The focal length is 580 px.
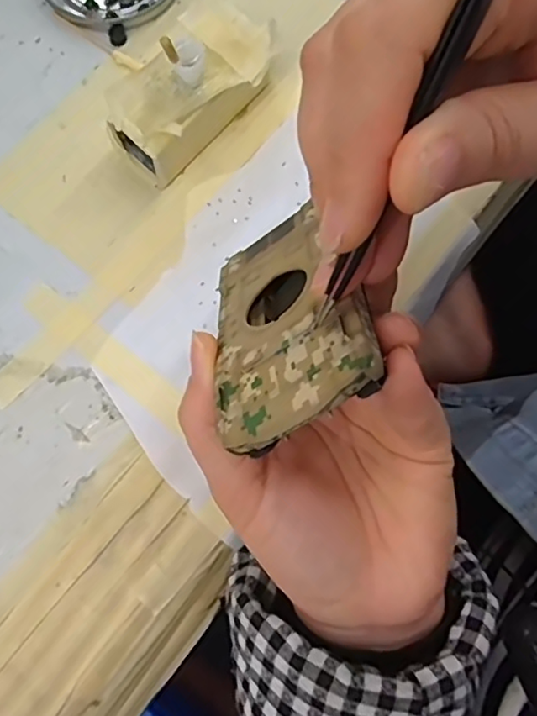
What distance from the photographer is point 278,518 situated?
0.19m

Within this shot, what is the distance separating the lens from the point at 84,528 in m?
0.25

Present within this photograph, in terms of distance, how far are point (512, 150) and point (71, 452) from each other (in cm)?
21.2

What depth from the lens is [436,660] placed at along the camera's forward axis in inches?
8.11

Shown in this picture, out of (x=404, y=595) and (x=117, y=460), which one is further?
(x=117, y=460)

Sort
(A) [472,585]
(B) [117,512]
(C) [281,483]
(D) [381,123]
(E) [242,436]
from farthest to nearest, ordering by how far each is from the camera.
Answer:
1. (B) [117,512]
2. (A) [472,585]
3. (C) [281,483]
4. (E) [242,436]
5. (D) [381,123]

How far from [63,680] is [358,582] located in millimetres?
129

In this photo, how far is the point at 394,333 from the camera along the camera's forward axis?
6.28 inches

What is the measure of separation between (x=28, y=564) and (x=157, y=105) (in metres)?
0.20

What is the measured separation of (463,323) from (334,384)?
40.4 centimetres

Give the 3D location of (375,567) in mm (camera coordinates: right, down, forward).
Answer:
(35, 69, 203)

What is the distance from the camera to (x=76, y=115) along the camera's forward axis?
27.7cm

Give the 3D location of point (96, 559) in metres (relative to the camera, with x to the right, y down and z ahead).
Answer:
(-0.071, 0.082, 0.245)

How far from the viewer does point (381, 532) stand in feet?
0.68

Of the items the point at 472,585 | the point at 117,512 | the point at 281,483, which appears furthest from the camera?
the point at 117,512

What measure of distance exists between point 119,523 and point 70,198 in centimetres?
15.1

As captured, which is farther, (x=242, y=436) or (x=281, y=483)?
(x=281, y=483)

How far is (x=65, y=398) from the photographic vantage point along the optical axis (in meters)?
0.26

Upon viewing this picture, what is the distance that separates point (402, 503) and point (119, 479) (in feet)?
0.39

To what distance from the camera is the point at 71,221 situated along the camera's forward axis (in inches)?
10.61

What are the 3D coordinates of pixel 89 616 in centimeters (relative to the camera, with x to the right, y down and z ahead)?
(-7.2, 10.2, 24.1)

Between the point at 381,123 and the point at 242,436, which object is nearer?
the point at 381,123

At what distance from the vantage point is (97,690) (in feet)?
0.80
